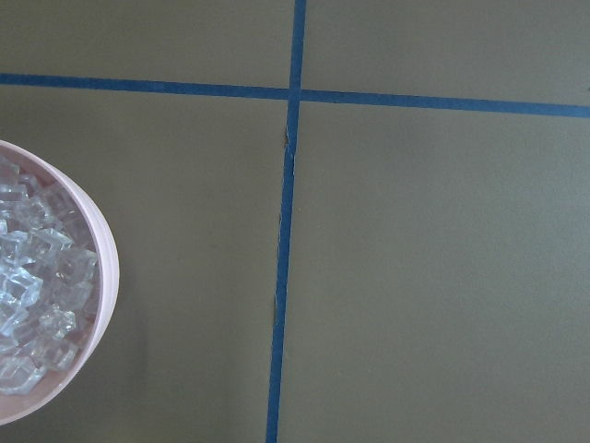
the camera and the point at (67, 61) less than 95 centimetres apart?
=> Yes
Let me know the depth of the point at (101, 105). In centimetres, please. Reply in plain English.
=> It's roughly 38.4 centimetres from the lens.
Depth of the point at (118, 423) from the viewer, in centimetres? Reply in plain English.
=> Estimated at 38.6 centimetres.
